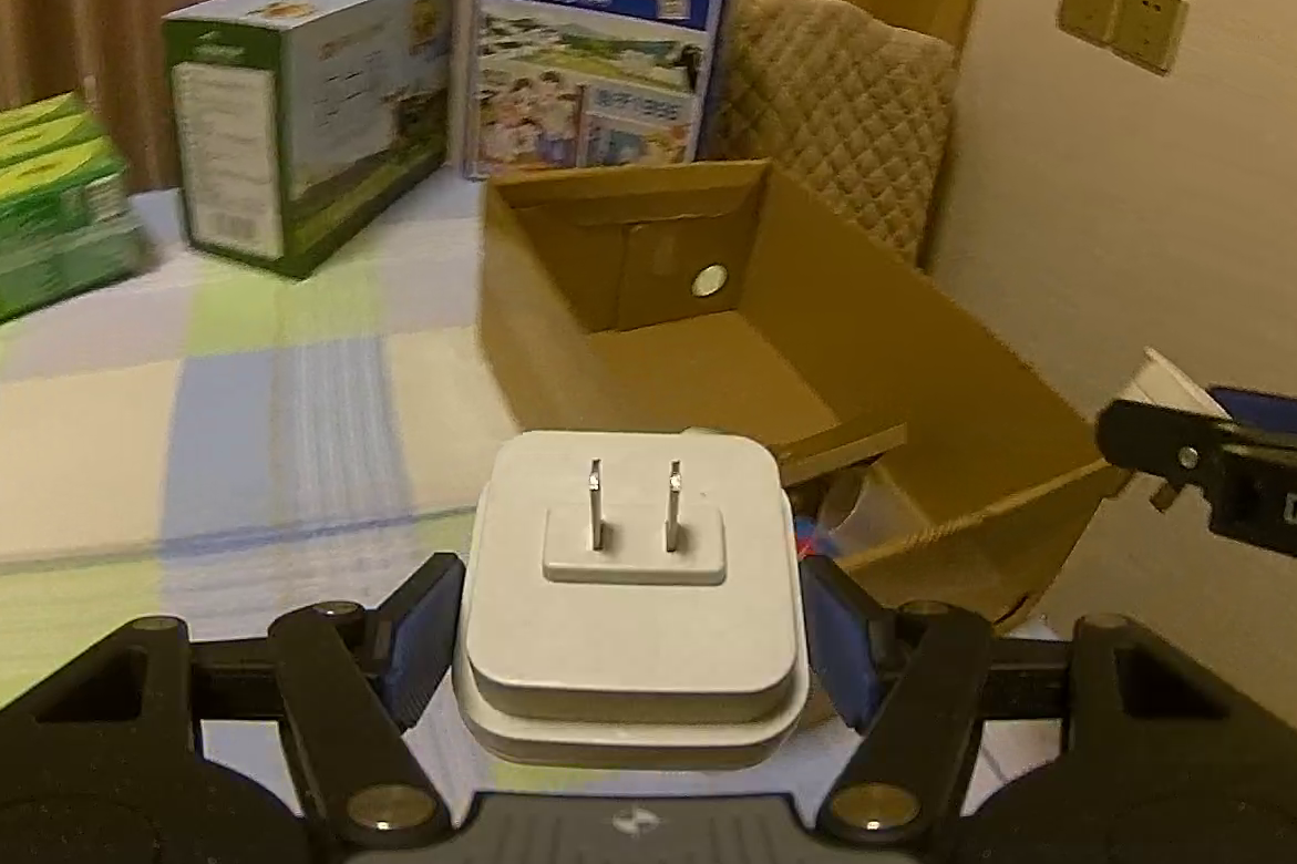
- the white plug adapter at column 634, row 602 measured width: 5.4 cm
- far object the cardboard box at column 308, row 86 vs the white plug adapter at column 634, row 602: the cardboard box
- 3D dist the cardboard box at column 308, row 86 to the white plug adapter at column 634, row 602: 52.8 cm
